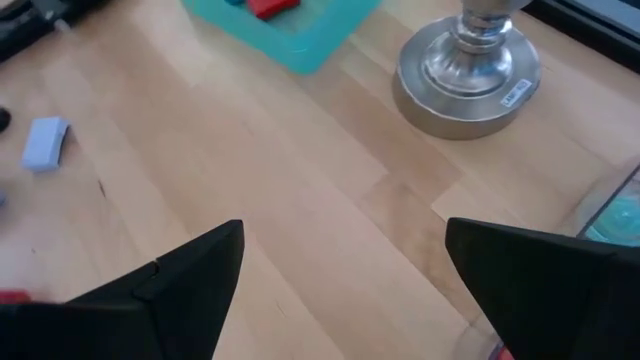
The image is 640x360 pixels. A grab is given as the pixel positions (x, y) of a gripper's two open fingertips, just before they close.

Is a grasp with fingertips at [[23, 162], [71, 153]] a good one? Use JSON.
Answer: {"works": true}

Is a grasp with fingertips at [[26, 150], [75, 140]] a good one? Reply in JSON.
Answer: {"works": true}

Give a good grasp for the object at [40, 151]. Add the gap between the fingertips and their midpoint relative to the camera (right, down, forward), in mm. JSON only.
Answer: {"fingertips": [[18, 152], [83, 111]], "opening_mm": 88, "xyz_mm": [-324, -57, 391]}

